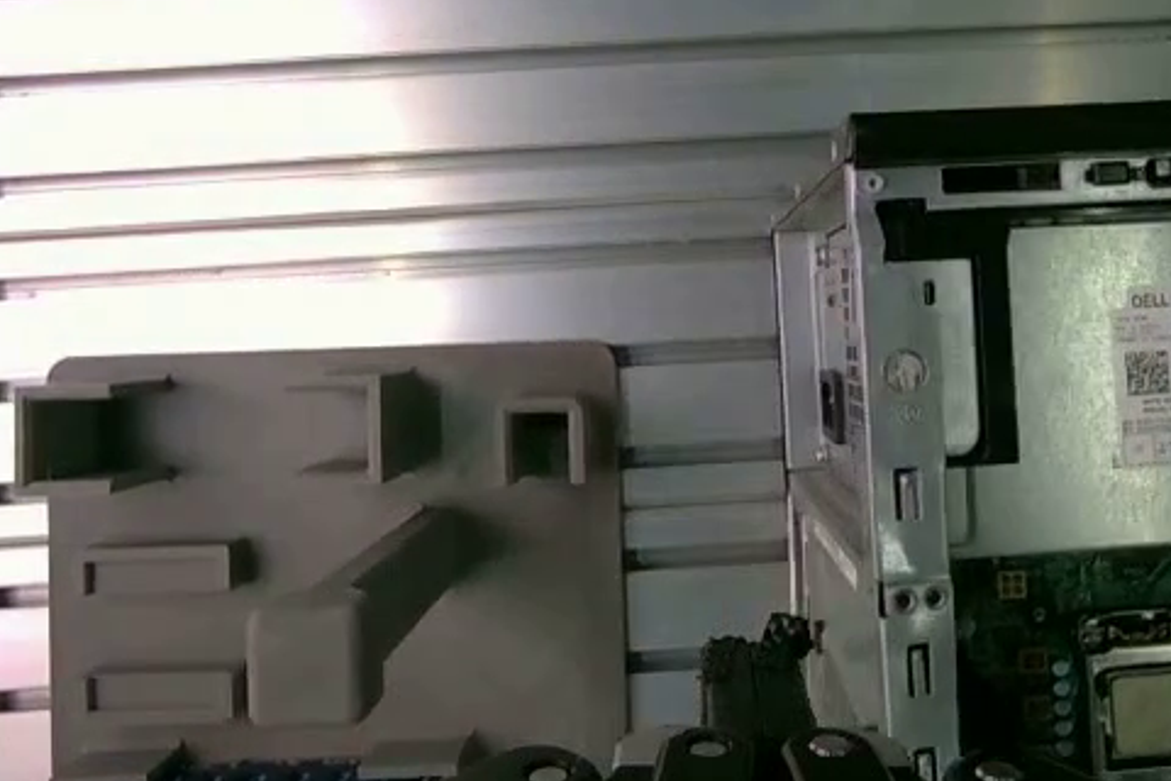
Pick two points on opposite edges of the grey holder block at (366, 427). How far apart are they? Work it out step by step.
Physical size ≈ 3.7 cm
Edge pixels: (364, 375), (369, 482)
Apparent size = √((369 - 364)² + (482 - 375)²) = 107 px
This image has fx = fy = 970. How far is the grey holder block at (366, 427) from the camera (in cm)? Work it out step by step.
Distance from the camera = focal length × physical size / apparent size = 970 × 3.7 / 107 = 33.5 cm
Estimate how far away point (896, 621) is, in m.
0.207
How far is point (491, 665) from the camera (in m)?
0.366
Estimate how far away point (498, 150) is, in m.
0.378
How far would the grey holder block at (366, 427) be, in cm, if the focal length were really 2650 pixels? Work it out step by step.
Distance from the camera = focal length × physical size / apparent size = 2650 × 3.7 / 107 = 91.6 cm
